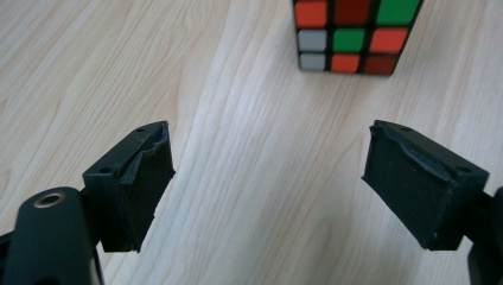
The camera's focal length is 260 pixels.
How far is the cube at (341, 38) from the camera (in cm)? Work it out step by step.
Real span: about 5.5 cm
Endpoints: (297, 38), (407, 38)
Span in pixels = 407 - 297 = 110 px
Distance = focal length * real span / span in pixels = 260 * 5.5 / 110 = 13.0 cm
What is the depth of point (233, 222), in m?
0.143
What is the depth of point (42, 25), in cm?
26.3
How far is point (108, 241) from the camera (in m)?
0.073
